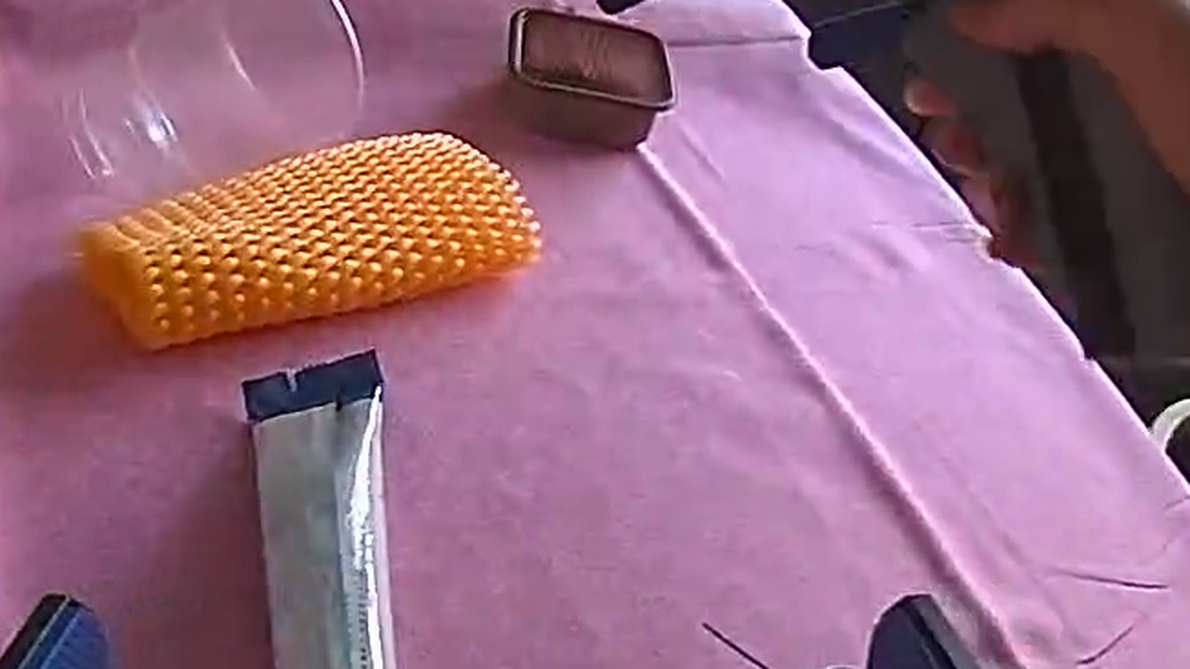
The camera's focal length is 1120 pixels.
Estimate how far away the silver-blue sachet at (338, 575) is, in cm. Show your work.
True size ≈ 2.8 cm
Opposite edges: (265, 583), (385, 571)
Size in pixels = √((385 - 265)² + (583 - 571)²) = 121 px
Depth = focal length · true size / size in pixels = 1120 · 2.8 / 121 = 25.9 cm
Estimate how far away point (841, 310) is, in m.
0.411
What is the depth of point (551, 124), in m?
0.456
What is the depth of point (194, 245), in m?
0.316
